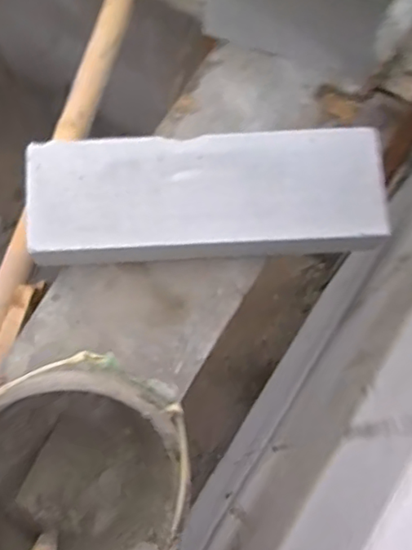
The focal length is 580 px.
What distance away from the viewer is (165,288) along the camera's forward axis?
40.73 inches

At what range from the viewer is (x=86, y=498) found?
0.702 metres

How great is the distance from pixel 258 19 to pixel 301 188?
34.3cm

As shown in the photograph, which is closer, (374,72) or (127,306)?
(127,306)

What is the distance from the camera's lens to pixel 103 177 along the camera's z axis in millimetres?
1030

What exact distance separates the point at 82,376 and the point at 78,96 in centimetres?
90.4

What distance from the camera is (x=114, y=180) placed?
40.41 inches

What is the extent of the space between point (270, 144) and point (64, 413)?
0.610 metres

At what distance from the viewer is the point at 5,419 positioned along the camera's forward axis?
72.5cm

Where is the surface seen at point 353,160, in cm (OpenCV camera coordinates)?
(25.6, -19.6, 105.5)

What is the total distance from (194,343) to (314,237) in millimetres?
275

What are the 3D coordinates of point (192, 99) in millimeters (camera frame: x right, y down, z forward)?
(-29, -338, 1177)

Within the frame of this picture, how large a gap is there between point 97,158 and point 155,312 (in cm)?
28.8

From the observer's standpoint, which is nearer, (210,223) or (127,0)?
(210,223)

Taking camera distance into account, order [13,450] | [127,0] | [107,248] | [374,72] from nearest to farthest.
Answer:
1. [13,450]
2. [107,248]
3. [374,72]
4. [127,0]

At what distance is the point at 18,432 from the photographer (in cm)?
72.4

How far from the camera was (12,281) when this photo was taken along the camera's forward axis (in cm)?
116.4

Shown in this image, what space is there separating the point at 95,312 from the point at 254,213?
12.88 inches

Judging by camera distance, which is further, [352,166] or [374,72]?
[374,72]

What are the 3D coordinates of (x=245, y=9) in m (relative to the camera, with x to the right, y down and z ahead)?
(0.071, -0.478, 1.125)

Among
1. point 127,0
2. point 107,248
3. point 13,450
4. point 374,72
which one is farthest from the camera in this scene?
point 127,0

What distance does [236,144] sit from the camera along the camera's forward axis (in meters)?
1.068

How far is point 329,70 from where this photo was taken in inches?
47.09
